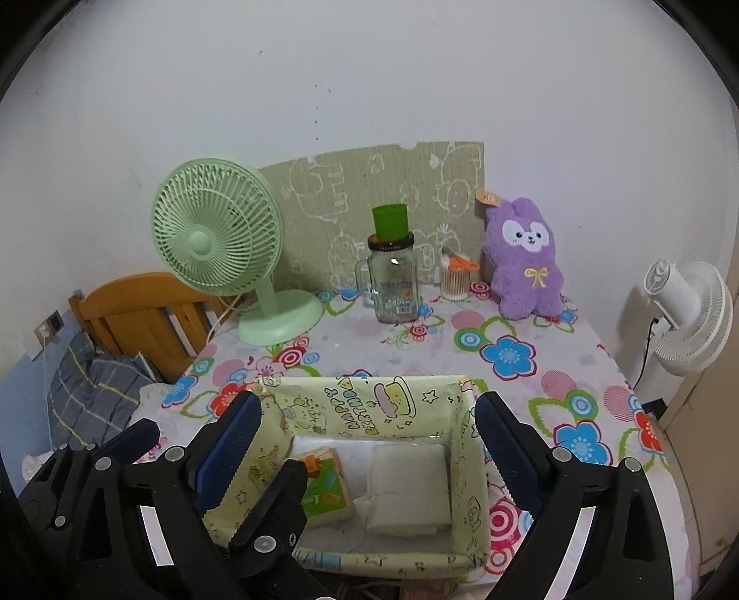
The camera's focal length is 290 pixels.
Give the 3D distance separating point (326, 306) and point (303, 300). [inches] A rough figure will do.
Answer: 2 in
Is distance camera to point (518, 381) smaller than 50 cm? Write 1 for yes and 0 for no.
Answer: 1
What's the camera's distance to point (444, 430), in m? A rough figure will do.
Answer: 0.25 m
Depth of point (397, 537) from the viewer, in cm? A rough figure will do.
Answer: 19 cm
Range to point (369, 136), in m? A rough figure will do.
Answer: 0.43 m
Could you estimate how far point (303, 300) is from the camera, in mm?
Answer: 541 mm
